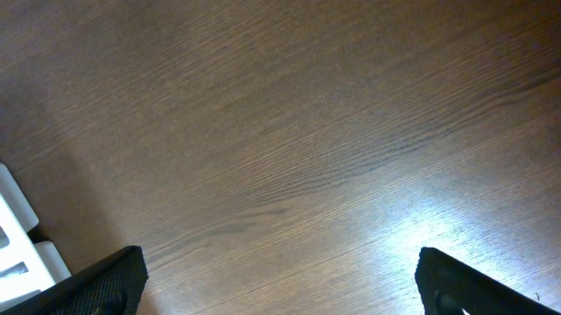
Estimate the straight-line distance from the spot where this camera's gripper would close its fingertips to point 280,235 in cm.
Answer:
23.4

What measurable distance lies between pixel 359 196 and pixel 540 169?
0.630ft

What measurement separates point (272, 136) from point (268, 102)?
0.036 meters

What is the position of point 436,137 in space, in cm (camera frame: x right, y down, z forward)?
(16.7, -2.0, 29.9)

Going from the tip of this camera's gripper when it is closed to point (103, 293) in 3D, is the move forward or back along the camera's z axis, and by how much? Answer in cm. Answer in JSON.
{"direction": "back", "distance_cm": 2.1}

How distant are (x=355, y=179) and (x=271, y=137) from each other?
0.335 feet

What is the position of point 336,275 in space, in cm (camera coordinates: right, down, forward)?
(6.7, 13.7, 32.7)

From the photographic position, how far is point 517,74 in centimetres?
28.7

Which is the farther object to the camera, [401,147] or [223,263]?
[223,263]

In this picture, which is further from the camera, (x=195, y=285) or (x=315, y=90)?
(x=195, y=285)

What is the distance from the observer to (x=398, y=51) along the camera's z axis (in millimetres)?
288

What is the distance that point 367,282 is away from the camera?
1.070 feet

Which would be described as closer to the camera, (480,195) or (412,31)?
(412,31)

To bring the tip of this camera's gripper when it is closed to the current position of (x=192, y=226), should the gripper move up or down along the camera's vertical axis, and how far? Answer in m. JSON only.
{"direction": "down", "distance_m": 0.045}

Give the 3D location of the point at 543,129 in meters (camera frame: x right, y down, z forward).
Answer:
(0.276, -0.028, 0.293)

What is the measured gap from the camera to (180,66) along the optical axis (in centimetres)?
30.0

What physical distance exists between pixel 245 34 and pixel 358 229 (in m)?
0.243

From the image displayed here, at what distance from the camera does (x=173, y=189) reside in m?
0.320

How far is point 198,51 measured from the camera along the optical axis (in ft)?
0.973

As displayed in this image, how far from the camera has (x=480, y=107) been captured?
0.293 m

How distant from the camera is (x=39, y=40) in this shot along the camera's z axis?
0.989 ft

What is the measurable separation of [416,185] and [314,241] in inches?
5.03

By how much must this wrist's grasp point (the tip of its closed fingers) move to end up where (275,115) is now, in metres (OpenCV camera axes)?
(-0.002, -0.079, 0.208)

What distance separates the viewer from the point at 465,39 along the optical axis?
0.284m

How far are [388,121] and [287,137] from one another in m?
0.108
